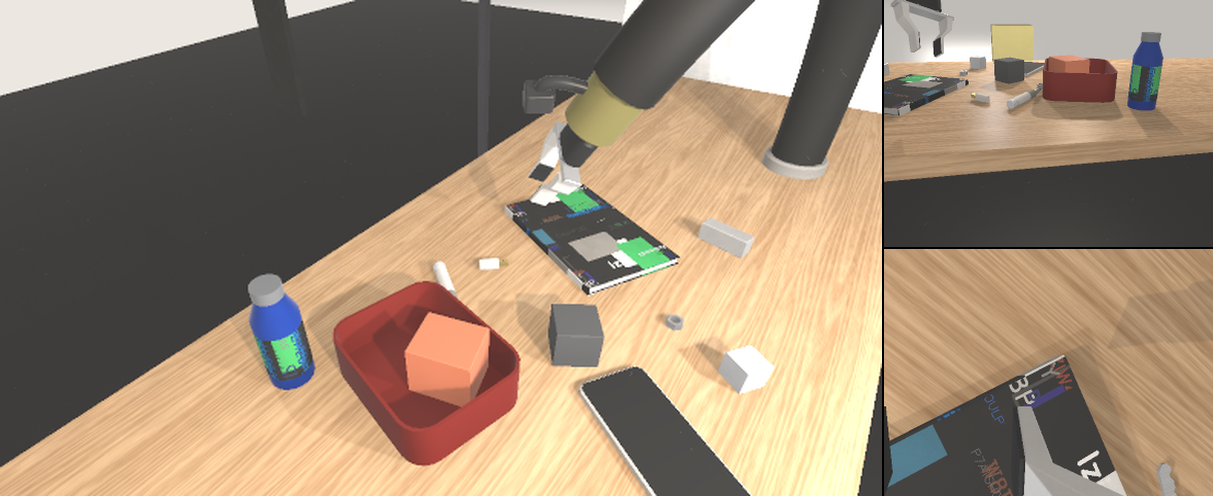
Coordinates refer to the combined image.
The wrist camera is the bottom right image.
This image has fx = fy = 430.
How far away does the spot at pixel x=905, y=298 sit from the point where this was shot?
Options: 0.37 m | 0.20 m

0.20 m

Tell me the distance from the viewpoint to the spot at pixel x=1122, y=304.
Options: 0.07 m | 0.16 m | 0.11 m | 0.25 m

0.25 m

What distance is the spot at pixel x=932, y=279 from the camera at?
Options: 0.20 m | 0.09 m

0.20 m

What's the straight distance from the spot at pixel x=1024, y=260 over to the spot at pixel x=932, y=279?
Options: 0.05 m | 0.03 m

0.05 m

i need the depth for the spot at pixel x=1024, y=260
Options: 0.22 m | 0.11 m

0.22 m

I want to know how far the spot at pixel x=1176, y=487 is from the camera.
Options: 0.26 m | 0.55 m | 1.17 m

0.26 m

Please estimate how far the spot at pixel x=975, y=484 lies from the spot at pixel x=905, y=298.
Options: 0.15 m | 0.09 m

0.09 m

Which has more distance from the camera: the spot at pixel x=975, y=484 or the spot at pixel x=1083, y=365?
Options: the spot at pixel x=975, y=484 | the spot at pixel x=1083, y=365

the spot at pixel x=1083, y=365

